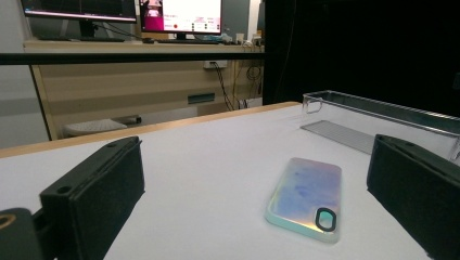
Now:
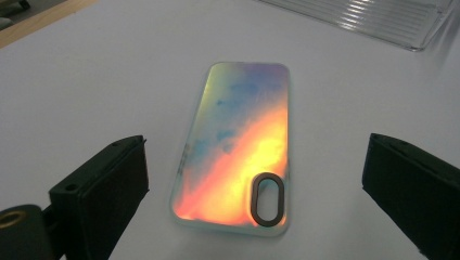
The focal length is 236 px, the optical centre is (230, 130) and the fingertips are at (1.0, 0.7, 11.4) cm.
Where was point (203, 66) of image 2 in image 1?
[284, 158]
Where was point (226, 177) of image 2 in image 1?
[300, 204]
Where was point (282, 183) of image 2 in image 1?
[335, 214]
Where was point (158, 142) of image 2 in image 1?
[258, 183]
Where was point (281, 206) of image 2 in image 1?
[334, 224]
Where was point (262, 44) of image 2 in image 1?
[323, 155]
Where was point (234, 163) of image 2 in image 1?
[306, 199]
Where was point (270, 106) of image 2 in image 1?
[329, 181]
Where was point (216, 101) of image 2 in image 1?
[294, 172]
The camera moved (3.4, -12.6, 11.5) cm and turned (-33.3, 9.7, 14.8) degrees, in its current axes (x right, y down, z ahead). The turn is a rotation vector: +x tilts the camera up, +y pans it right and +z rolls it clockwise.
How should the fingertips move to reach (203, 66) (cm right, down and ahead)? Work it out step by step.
Same point in image 1: (284, 158)
Lens distortion: small
With the camera's turn undone = (284, 158) rotated by (33.3, -9.7, -14.8) degrees = (233, 3)
Shift in y = 3 - 66 = -63 px
Pixels from centre = 3 - 130 = -127 px
Depth = (focal length * move down - pixels from centre * move ahead) / shift = (236 * (-12.6) - (-127) * 11.5) / (-63) = (-2973.6 - (-1460.5)) / (-63) = -1513.1 / (-63) = 24.0 cm
Right of the camera = (x - centre x) * depth / focal length = (203 - 230) * 24.0 / 236 = -2.7 cm
Down from the camera = (y - centre y) * depth / focal length = (66 - 130) * 24.0 / 236 = -6.5 cm
Offset = (right, down, depth) - fingertips = (-2.7, -6.5, 24.0) - (1.0, 0.7, 11.4) = (-3.7, -7.2, 12.6) cm
Would the fingertips close on that exact spot? no
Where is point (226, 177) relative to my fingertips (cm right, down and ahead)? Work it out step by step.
Same point in image 1: (300, 204)
Lens distortion: small
With the camera's turn undone = (300, 204) rotated by (33.3, -9.7, -14.8) degrees = (256, 49)
Shift in y = 49 - 177 = -128 px
Pixels from centre = 49 - 130 = -81 px
Depth = (focal length * move down - pixels from centre * move ahead) / shift = (236 * (-12.6) - (-81) * 11.5) / (-128) = (-2973.6 - (-931.5)) / (-128) = -2042.1 / (-128) = 16.0 cm
Right of the camera = (x - centre x) * depth / focal length = (226 - 230) * 16.0 / 236 = -0.3 cm
Down from the camera = (y - centre y) * depth / focal length = (177 - 130) * 16.0 / 236 = 3.2 cm
Offset = (right, down, depth) - fingertips = (-0.3, 3.2, 16.0) - (1.0, 0.7, 11.4) = (-1.3, 2.5, 4.6) cm
Would the fingertips close on that exact spot? no
